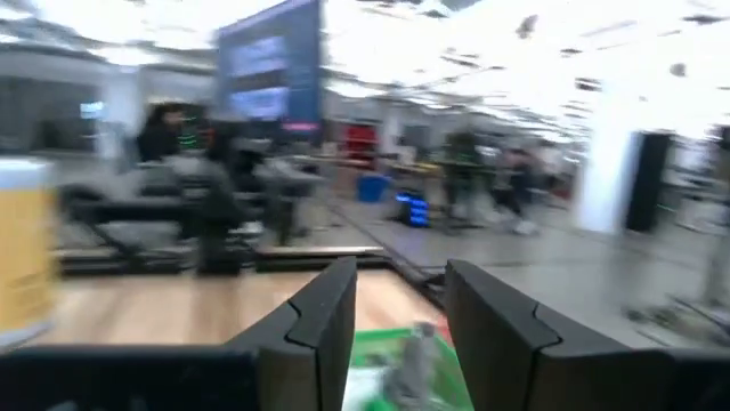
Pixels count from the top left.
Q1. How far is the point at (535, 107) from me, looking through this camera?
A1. 5.70m.

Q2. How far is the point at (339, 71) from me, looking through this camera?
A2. 5.56m.

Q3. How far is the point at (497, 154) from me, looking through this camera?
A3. 5.38m.

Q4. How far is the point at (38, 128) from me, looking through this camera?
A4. 4.39m.

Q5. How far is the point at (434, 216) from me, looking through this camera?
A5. 5.53m.

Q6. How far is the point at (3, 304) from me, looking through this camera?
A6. 0.43m.

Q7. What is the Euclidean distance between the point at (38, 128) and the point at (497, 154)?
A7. 5.93m.

